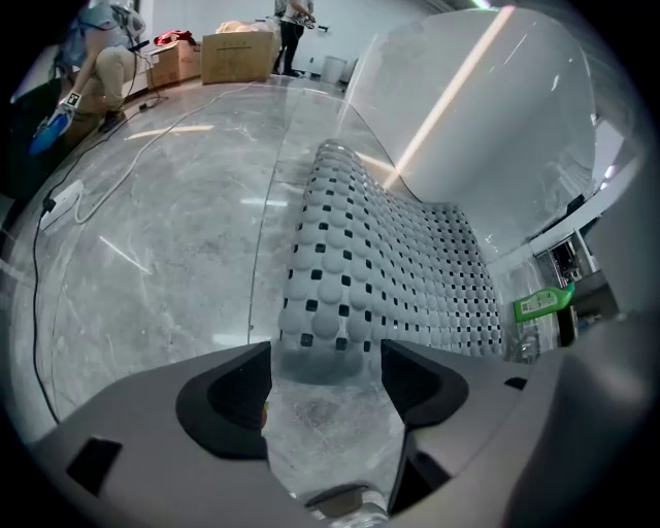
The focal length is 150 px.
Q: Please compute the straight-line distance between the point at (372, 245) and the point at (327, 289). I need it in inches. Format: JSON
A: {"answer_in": 3.3}
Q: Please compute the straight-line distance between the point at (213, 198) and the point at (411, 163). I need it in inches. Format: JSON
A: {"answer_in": 18.4}
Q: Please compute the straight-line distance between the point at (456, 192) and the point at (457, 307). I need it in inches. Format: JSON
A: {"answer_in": 11.0}
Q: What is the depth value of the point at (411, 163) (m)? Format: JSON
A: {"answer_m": 0.349}
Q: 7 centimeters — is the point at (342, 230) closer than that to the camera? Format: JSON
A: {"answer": false}
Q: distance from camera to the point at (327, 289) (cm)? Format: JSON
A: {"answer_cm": 13.4}
